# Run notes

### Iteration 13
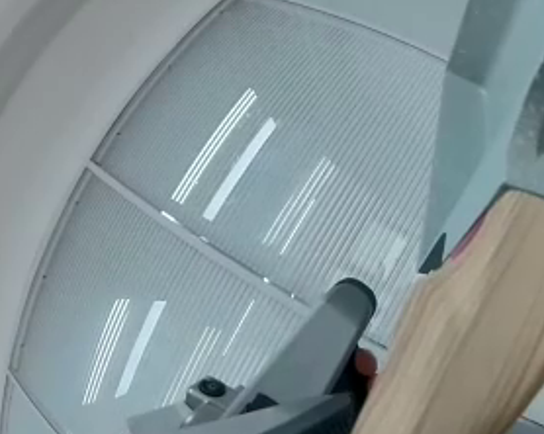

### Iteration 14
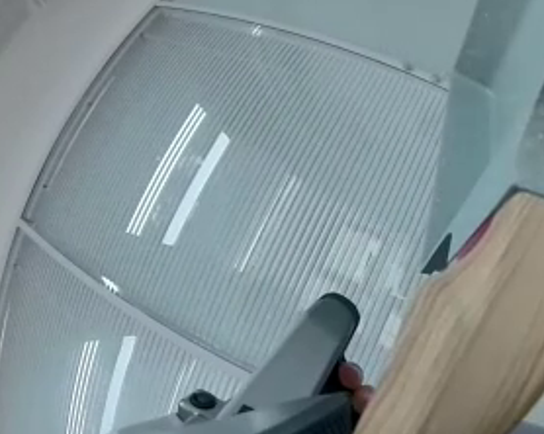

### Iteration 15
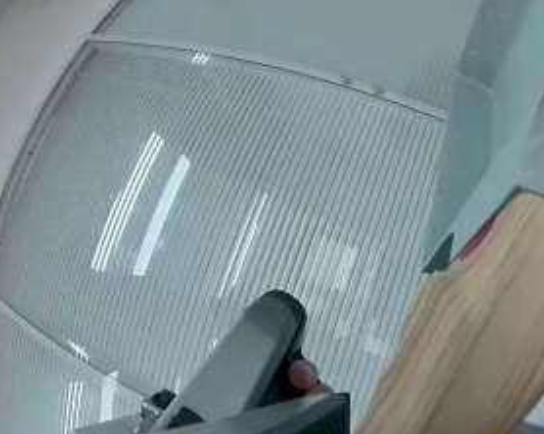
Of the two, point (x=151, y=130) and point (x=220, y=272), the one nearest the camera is point (x=220, y=272).
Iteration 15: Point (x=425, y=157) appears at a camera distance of 77.6 centimeters.
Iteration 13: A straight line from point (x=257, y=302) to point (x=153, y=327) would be 41.7 centimeters long.
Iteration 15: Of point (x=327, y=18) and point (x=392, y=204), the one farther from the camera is point (x=327, y=18).
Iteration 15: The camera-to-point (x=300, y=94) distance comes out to 93.3 centimeters.
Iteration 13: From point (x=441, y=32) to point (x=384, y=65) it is 31.5 centimeters.
